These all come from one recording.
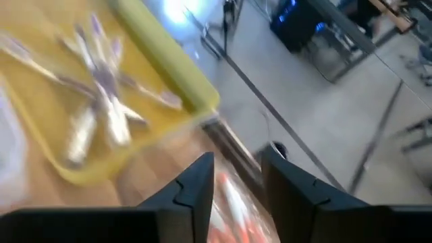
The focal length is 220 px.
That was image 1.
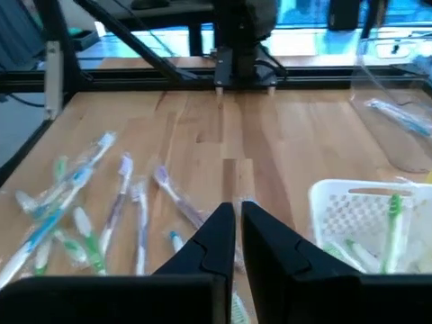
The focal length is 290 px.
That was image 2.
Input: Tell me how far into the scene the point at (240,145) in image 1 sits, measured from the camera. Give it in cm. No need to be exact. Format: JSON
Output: {"estimate_cm": 31}
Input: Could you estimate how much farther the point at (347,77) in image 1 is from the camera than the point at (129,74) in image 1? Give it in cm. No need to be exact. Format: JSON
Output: {"estimate_cm": 260}
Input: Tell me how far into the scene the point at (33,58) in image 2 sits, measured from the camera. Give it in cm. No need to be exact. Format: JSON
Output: {"estimate_cm": 278}
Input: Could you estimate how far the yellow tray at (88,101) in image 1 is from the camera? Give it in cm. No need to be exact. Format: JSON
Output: {"estimate_cm": 26}
